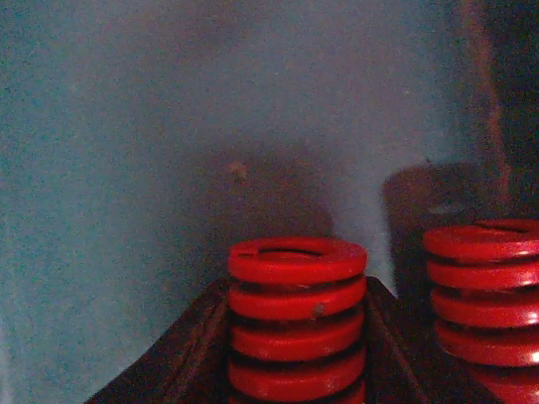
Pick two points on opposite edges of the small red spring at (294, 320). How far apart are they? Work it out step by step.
Physical size: about 2.6 cm
Edges: (232, 320), (362, 320)
Apparent size = 362 - 232 = 130 px
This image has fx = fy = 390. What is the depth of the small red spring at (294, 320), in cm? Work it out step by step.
Depth = focal length * physical size / apparent size = 390 * 2.6 / 130 = 7.8 cm
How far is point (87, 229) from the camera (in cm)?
9.7
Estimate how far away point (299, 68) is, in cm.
10.0
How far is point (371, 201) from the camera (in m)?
0.10
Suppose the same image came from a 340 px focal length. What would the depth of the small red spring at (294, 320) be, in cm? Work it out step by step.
Depth = focal length * physical size / apparent size = 340 * 2.6 / 130 = 6.8 cm
